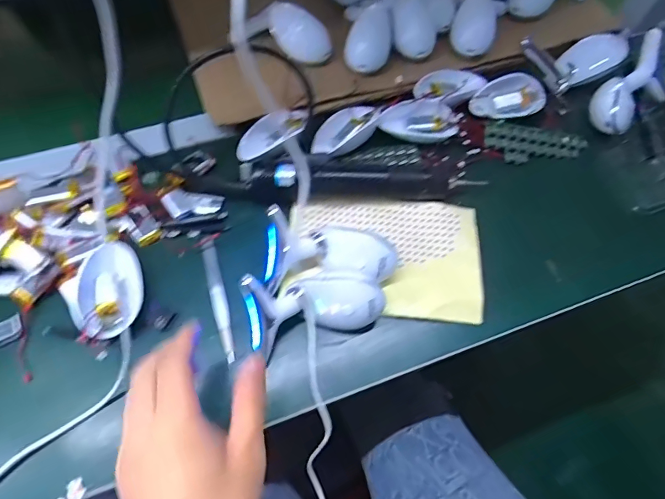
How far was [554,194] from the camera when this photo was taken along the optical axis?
1.738ft

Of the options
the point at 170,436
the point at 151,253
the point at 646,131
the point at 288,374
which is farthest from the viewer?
the point at 646,131

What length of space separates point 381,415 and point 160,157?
17.02 inches

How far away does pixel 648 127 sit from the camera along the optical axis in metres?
0.490

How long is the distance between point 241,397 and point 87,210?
10.28 inches

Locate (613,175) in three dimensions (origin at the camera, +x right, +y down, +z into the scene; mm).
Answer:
(306, -80, 472)

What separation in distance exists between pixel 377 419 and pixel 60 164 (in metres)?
0.487

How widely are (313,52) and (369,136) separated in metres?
0.124

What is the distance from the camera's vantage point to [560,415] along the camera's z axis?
107.4 cm

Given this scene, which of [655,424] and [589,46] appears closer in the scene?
[589,46]

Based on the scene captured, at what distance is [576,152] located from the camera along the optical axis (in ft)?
1.581

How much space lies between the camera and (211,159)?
452 millimetres

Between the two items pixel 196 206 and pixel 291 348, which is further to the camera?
pixel 196 206

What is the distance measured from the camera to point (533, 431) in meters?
1.074

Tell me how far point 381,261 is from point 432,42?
296mm

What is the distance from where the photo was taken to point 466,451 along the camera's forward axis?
50.7 cm

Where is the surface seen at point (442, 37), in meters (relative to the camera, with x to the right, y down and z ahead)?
(0.134, -0.258, 0.526)

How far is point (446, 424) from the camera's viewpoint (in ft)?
1.745

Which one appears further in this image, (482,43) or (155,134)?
(482,43)

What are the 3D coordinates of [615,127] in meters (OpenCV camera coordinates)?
(0.305, -0.131, 0.467)

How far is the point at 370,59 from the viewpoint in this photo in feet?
1.633

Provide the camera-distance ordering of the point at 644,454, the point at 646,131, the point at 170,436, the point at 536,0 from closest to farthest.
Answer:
the point at 170,436
the point at 646,131
the point at 536,0
the point at 644,454

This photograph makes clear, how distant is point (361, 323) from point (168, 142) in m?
0.240
